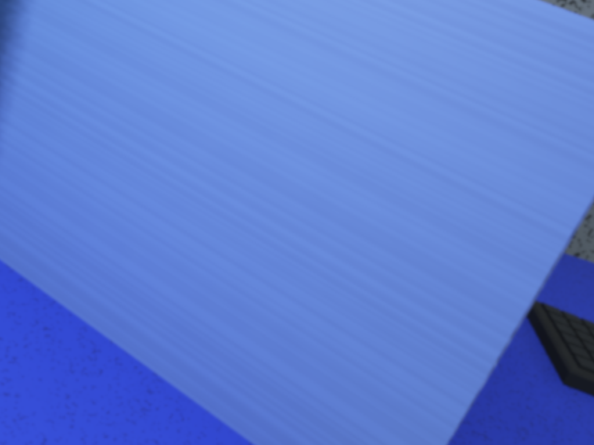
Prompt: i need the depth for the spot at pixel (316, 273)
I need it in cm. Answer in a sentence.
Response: The spot at pixel (316, 273) is at a depth of 29.6 centimeters.

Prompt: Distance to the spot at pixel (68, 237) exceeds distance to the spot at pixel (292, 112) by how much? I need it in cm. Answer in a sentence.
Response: The difference in camera distance, the spot at pixel (68, 237) minus the spot at pixel (292, 112), is 6.7 centimeters.

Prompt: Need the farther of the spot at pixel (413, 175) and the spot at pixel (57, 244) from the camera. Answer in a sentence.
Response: As for the spot at pixel (413, 175) and the spot at pixel (57, 244), the farther away is the spot at pixel (57, 244).

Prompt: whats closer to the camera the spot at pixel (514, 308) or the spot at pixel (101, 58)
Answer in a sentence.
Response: Out of the spot at pixel (514, 308) and the spot at pixel (101, 58), closest to the camera is the spot at pixel (514, 308).

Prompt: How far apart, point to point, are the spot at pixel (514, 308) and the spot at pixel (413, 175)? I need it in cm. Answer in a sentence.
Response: A string stretched from the spot at pixel (514, 308) to the spot at pixel (413, 175) would measure 6.2 centimeters.

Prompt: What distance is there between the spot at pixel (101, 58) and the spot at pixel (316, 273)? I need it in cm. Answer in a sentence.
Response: The distance from the spot at pixel (101, 58) to the spot at pixel (316, 273) is 14.7 centimeters.

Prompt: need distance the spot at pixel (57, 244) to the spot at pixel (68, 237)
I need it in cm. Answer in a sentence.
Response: The straight-line distance between the spot at pixel (57, 244) and the spot at pixel (68, 237) is 0.9 centimeters.

